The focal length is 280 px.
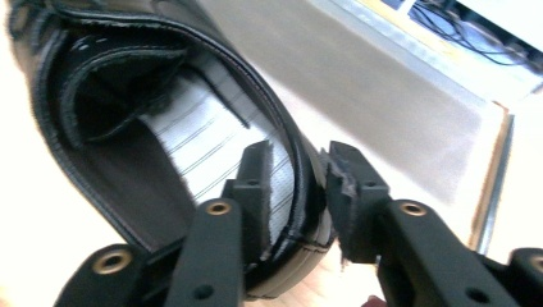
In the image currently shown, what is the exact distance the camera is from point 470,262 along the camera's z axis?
52 mm

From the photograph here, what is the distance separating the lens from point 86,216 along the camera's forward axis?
16.5cm

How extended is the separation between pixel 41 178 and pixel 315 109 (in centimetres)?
20.5

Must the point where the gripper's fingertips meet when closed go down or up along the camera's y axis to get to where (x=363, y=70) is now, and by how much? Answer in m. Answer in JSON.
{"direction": "up", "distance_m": 0.094}

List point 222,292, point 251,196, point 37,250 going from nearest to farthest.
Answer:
point 222,292 < point 251,196 < point 37,250

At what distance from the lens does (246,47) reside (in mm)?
268

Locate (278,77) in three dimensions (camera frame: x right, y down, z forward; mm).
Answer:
(7, -71, 259)

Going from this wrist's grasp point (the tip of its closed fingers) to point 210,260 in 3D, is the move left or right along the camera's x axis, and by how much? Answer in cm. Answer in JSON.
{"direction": "left", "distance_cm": 2.1}

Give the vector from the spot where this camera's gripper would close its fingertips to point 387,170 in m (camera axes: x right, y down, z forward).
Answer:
(0.090, 0.008, 0.124)

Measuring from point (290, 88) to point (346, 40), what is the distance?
0.113 metres

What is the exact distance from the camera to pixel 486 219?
235 millimetres

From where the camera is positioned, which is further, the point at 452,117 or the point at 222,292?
the point at 452,117

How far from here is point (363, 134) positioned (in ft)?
0.820

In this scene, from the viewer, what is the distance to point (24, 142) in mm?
176

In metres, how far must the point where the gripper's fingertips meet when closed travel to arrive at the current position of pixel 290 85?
0.161

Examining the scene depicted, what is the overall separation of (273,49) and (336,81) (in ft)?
0.230

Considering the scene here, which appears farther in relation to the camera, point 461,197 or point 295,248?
point 461,197

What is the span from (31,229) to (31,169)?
3.8 cm

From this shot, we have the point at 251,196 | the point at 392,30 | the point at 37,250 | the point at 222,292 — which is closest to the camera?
the point at 222,292

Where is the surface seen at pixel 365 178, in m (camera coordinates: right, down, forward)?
(0.027, 0.007, 0.080)

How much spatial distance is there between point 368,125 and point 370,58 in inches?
3.86

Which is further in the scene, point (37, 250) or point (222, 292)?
point (37, 250)

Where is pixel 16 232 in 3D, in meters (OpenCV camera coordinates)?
(-0.140, 0.044, 0.152)

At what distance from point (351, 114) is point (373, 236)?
0.197 meters

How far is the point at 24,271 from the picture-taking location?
0.145 m

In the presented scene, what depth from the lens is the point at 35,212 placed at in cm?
15.9

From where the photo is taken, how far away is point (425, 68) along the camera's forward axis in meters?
0.326
